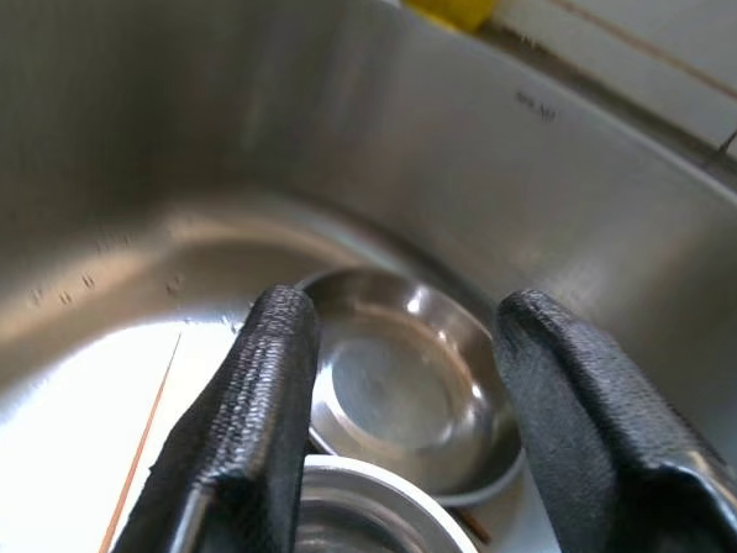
### does the slick steel plate at x=401, y=386 sit closer to the lens than the point at x=610, y=417 does
no

### how far between the point at x=610, y=417 and the slick steel plate at x=401, y=386
(Unit: inches) Digits only.
11.8

### Determine whether the point at x=21, y=62 is located at a distance greater than 20in from the camera.
no

### Depth reading at the point at x=657, y=230? (Unit: inches) Digits only.
12.3

